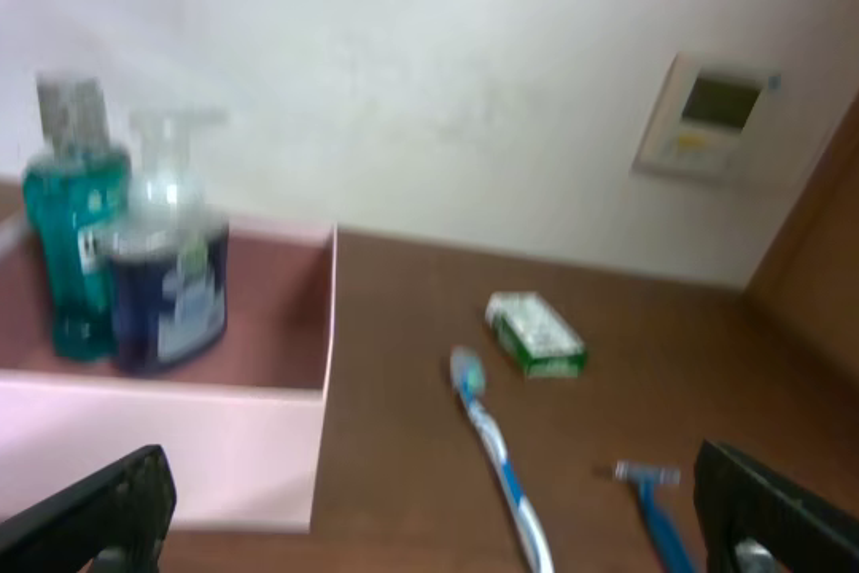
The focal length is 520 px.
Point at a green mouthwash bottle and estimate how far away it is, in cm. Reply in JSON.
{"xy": [77, 174], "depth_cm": 28.9}
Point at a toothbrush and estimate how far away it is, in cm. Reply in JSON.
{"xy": [465, 365], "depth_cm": 40.2}
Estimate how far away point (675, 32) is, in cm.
54.6
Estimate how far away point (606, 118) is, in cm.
58.5
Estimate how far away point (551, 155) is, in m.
0.60
